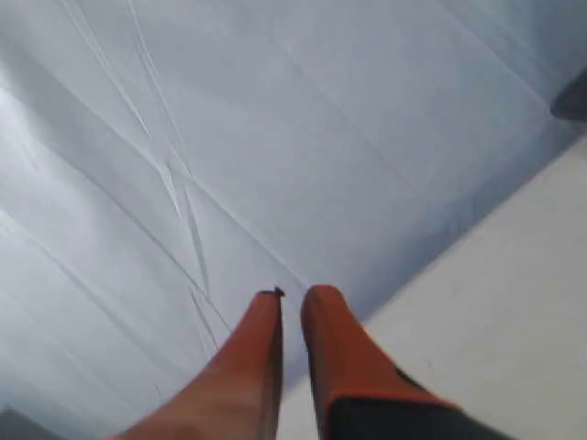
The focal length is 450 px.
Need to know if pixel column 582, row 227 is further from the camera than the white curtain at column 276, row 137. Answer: no
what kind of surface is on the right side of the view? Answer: a plain, pale flat surface
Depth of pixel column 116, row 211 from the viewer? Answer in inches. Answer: 31.5 in
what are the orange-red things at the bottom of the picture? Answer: they look like the gripper's two fingers.
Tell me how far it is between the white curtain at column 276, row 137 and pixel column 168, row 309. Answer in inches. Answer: 15.3 in
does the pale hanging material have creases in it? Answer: yes, it does
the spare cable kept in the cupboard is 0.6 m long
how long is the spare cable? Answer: 0.6 m
